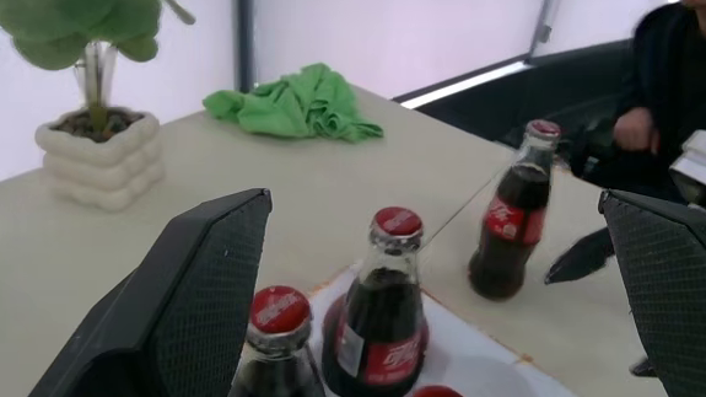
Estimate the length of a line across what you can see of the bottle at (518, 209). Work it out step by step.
Physical size ≈ 4.6 cm
Edges: (493, 201), (543, 218)
Size in the image = √((543 - 493)² + (218 - 201)²) = 53 px
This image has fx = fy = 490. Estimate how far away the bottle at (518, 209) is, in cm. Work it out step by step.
Depth = focal length × physical size / size in the image = 490 × 4.6 / 53 = 42.5 cm
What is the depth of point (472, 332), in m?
0.32
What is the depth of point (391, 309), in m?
0.28
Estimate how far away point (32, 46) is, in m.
0.41
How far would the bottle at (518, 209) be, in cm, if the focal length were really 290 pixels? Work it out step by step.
Depth = focal length × physical size / size in the image = 290 × 4.6 / 53 = 25.2 cm
